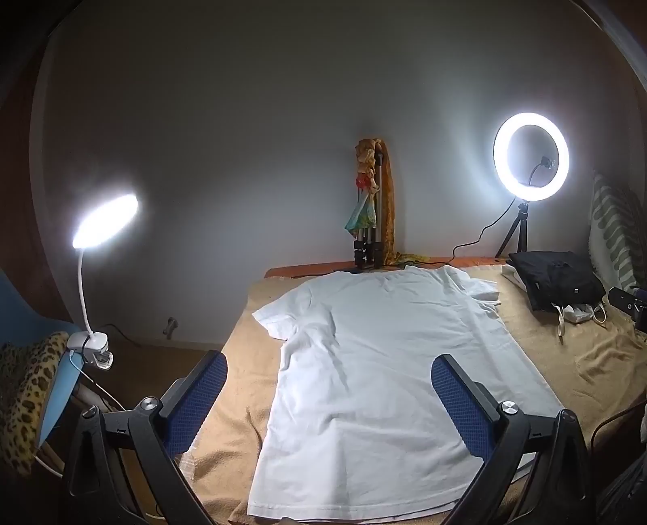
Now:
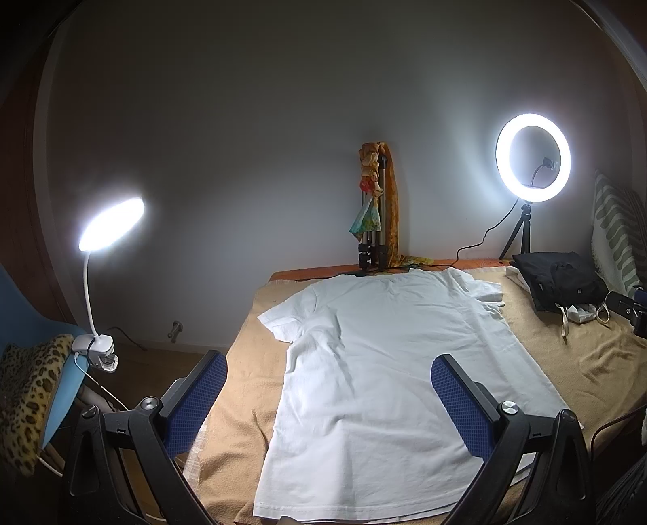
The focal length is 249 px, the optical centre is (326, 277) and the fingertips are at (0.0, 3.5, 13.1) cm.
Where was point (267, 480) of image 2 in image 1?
[261, 478]
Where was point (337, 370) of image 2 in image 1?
[332, 368]
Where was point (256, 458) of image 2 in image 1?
[250, 457]
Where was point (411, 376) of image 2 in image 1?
[406, 374]
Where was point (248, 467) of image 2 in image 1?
[242, 466]
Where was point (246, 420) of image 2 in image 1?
[239, 418]
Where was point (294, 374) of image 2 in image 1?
[289, 372]
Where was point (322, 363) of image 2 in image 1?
[316, 361]
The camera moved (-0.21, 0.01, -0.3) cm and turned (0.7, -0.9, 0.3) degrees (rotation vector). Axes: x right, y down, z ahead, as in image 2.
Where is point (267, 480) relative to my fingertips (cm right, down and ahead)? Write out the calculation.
Same point in image 1: (261, 478)
Lens distortion: too large to triangulate
Depth by eye ≈ 19.5 cm
Right of the camera ≈ -6.3 cm
Down from the camera ≈ 21.8 cm
Offset = (right, down, depth) - fingertips = (-6.3, 21.8, 19.5) - (0.0, 3.5, 13.1) = (-6.3, 18.3, 6.4) cm
Would the fingertips close on that exact spot? no
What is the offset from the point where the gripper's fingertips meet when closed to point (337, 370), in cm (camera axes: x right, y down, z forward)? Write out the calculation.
Same point in image 1: (332, 368)
Lens distortion: small
Without the rotation = (332, 368) rotated by (-0.7, 0.9, -0.3) degrees = (336, 371)
Disparity in x = 336 - 337 = -1 px, too small to triangulate
Depth by eye ≈ 34.1 cm
Right of the camera ≈ 1.7 cm
Down from the camera ≈ 13.5 cm
Offset = (right, down, depth) - fingertips = (1.7, 13.5, 34.1) - (0.0, 3.5, 13.1) = (1.7, 10.0, 21.0) cm
Would the fingertips close on that exact spot? no
